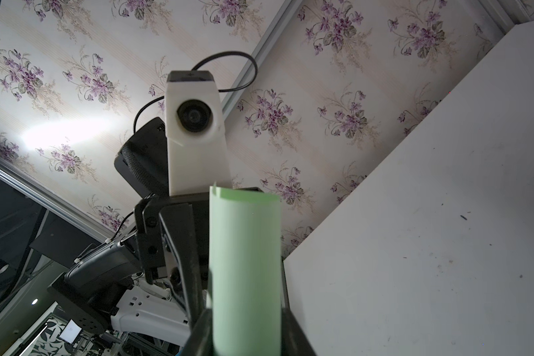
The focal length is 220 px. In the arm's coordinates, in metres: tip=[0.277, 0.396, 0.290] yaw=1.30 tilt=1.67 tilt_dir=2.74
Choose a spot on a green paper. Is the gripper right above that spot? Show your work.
Green paper: at (250, 337)
Spot straight below the gripper: below the picture
Error right in the picture: about 0.015 m
Error up in the picture: about -0.024 m (measured in the arm's xy plane; from this camera angle, the point appears above the landing spot)
Picture right, in the arm's axes = (cos(yaw), sin(yaw)) = (cos(1.30), sin(1.30)) = (0.267, 0.964)
Picture up, in the arm's axes = (-sin(yaw), cos(yaw)) = (-0.964, 0.267)
Move = error right * picture right + error up * picture up = 0.015 * (0.267, 0.964) + (-0.024) * (-0.964, 0.267) = (0.027, 0.008) m
Goal = tip + move = (0.277, 0.396) + (0.027, 0.008) = (0.304, 0.404) m
Distance to move = sqrt(0.027^2 + 0.008^2) = 0.028 m
Lined up (within 0.02 m)? 0.028 >= 0.02, so no
